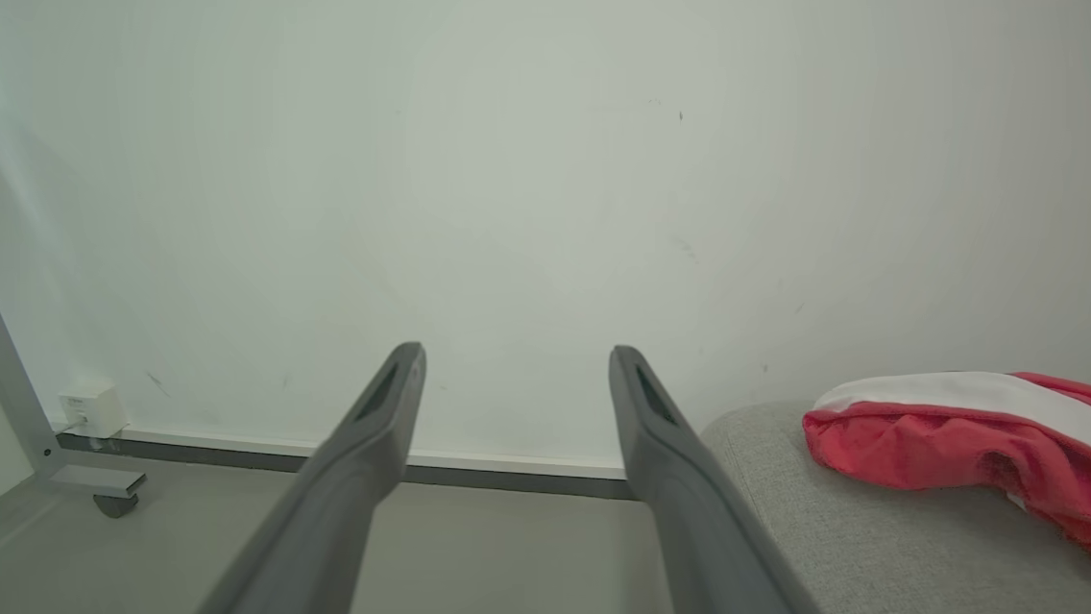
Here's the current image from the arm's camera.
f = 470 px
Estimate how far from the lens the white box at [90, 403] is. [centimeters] The white box at [90, 403] sits about 81.8 cm away.
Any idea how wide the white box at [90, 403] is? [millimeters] 96 mm
